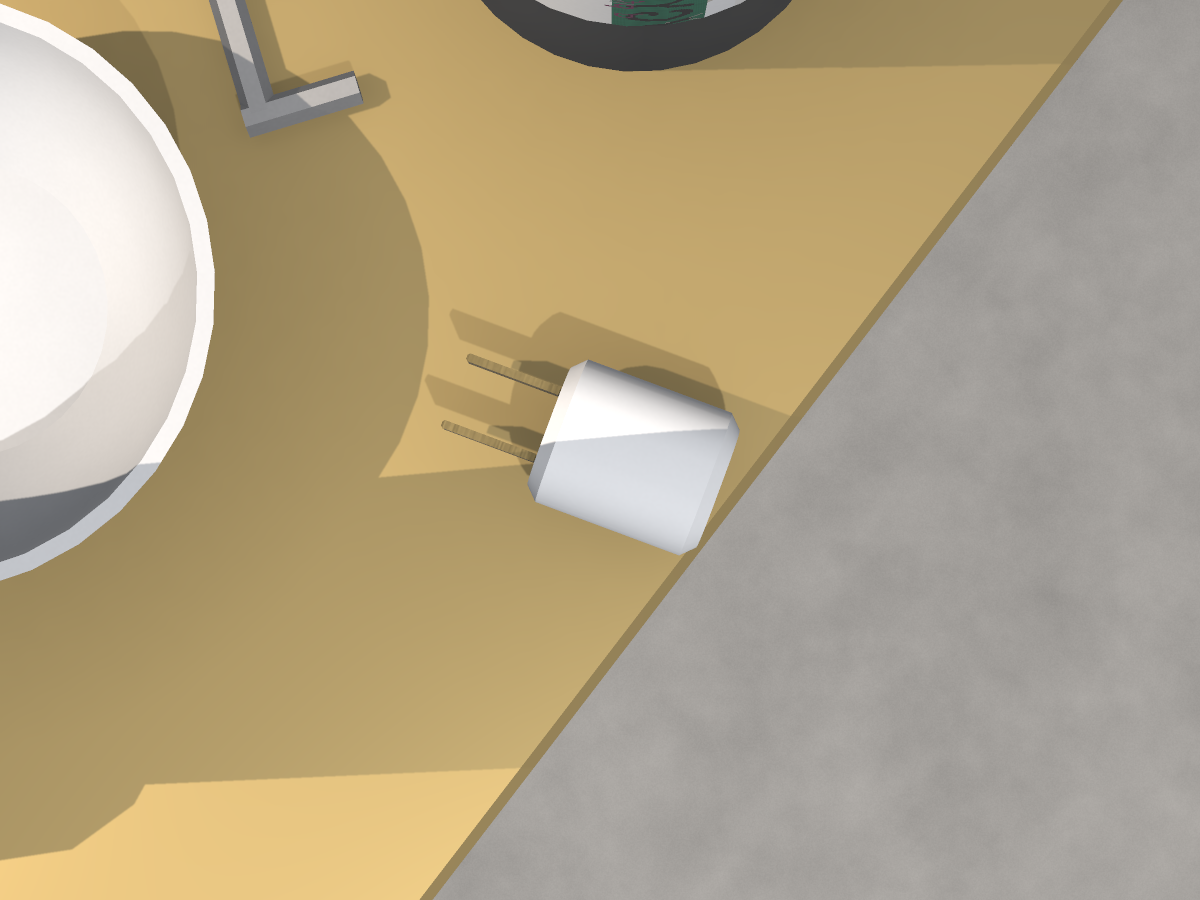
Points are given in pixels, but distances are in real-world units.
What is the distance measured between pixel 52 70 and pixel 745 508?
830 mm

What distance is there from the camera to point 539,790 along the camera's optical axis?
1.235 metres

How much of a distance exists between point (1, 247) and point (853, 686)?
0.833 metres

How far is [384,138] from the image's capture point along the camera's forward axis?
458 millimetres

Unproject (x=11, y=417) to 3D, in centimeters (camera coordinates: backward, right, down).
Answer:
(-45.2, -10.7, -0.6)

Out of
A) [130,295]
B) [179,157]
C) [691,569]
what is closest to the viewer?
[179,157]

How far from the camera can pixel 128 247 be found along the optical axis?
1.470ft

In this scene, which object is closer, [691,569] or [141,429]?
[141,429]

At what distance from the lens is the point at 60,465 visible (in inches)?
17.52

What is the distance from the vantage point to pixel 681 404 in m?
0.438

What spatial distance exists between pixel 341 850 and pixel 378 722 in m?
0.024

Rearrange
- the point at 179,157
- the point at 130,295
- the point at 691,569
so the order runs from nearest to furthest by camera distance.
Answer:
1. the point at 179,157
2. the point at 130,295
3. the point at 691,569

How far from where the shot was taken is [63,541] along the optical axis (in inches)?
16.50

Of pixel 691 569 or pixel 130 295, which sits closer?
pixel 130 295

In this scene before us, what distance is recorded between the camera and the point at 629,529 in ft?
1.441

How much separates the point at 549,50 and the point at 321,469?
88mm

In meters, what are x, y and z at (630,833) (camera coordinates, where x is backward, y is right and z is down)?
(-1.234, 0.015, 0.191)

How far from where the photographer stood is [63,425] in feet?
1.477

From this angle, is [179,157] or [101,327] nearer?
[179,157]

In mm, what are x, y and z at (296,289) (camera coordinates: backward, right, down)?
(-457, -56, -30)

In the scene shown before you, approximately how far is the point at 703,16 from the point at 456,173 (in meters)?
0.063

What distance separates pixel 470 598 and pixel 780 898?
811 millimetres

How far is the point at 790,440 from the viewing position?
48.90 inches
